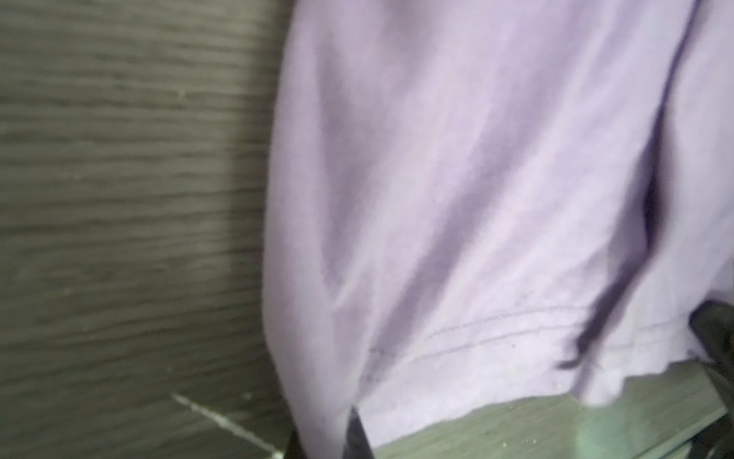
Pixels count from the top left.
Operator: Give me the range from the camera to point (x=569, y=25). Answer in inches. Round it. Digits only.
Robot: 3
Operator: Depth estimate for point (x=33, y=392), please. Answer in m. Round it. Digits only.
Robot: 0.06
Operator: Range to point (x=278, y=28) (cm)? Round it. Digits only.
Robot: 6
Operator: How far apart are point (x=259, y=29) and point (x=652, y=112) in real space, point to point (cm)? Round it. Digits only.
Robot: 11
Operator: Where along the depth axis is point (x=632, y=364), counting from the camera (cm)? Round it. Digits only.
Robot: 16
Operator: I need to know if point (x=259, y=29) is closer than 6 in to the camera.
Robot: yes
